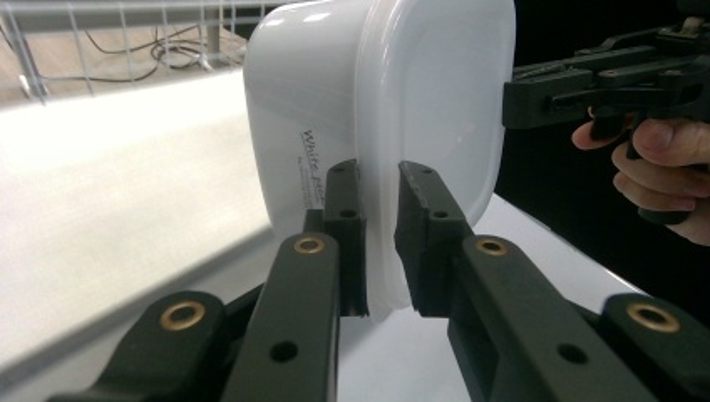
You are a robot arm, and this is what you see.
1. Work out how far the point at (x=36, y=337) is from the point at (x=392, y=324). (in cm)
31.9
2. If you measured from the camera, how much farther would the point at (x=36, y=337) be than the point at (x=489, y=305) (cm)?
23.0
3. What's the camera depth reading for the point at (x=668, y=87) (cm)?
17.1
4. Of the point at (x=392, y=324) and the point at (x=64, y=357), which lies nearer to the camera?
point at (x=64, y=357)
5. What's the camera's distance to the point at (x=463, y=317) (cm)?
7.7
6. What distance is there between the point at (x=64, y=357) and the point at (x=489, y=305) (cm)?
35.5
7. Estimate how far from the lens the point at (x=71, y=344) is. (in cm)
29.3
